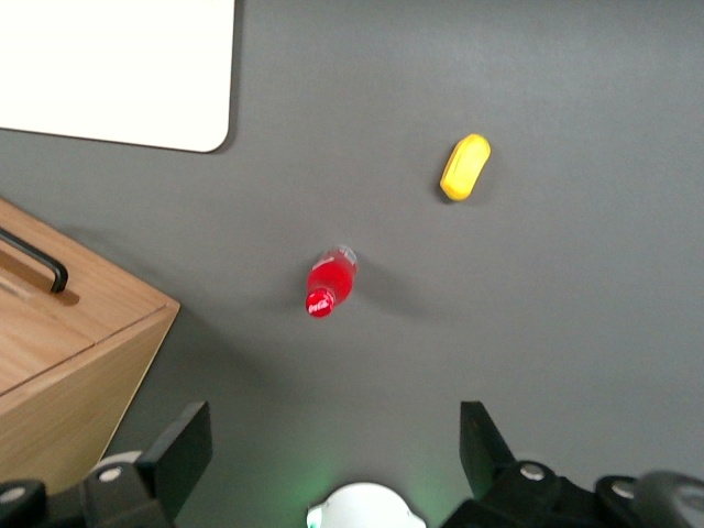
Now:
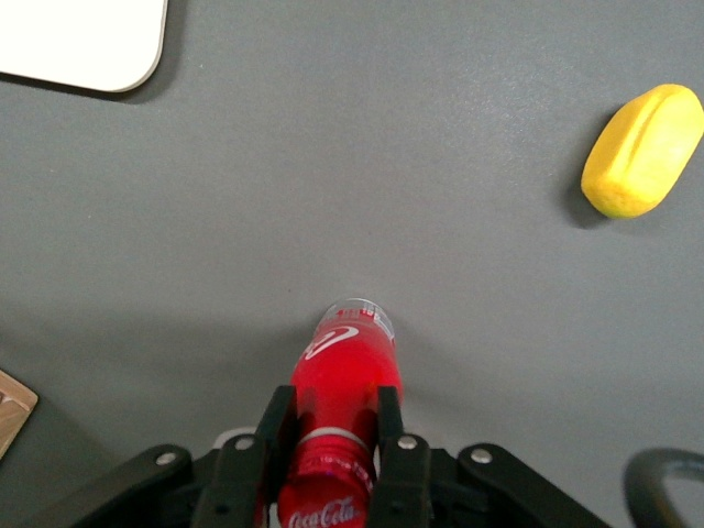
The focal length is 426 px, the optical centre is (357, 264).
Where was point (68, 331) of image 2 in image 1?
[192, 270]
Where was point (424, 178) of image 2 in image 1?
[363, 184]
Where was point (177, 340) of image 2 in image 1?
[246, 272]
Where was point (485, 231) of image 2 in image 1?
[397, 208]
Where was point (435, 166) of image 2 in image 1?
[369, 177]
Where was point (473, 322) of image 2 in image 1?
[394, 255]
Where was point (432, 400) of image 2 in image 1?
[376, 295]
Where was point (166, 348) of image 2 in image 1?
[241, 276]
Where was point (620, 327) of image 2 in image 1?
[470, 253]
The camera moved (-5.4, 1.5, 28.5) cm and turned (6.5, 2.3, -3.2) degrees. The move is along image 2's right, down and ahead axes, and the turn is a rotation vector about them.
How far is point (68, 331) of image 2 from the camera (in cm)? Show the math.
In image 1: (192, 270)
Lens distortion: small
With the camera's turn undone = (192, 270) rotated by (-6.5, -2.3, 3.2) degrees = (169, 309)
Parallax in x = 169 - 68 = 101 px
Pixels from centre = 169 - 357 = -188 px
Depth = (focal length * move right - pixels from centre * move ahead) / parallax = (426 * (-5.4) - (-188) * 28.5) / 101 = (-2300.4 - (-5358)) / 101 = 3057.6 / 101 = 30.3 cm
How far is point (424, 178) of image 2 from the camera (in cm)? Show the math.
In image 1: (363, 184)
Lens distortion: small
With the camera's turn undone = (363, 184) rotated by (-6.5, -2.3, 3.2) degrees = (349, 233)
Parallax in x = 349 - 424 = -75 px
Pixels from centre = 349 - 357 = -8 px
Depth = (focal length * move right - pixels from centre * move ahead) / parallax = (426 * (-5.4) - (-8) * 28.5) / (-75) = (-2300.4 - (-228)) / (-75) = -2072.4 / (-75) = 27.6 cm
